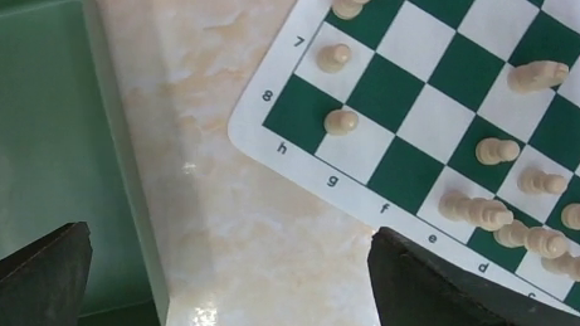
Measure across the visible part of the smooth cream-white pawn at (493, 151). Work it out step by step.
Actual size ≈ 2.5 cm
Endpoints: (476, 151), (518, 151)
Apparent size = 518 − 476 = 42 px
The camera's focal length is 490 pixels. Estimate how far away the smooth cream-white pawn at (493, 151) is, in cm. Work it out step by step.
Distance from the camera = focal length × actual size ÷ apparent size = 490 × 2.5 ÷ 42 = 29.2 cm
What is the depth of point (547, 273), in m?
0.309
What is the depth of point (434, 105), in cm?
30.2
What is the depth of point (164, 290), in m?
0.288
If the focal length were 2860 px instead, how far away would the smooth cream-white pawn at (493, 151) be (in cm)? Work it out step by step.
Distance from the camera = focal length × actual size ÷ apparent size = 2860 × 2.5 ÷ 42 = 170.2 cm
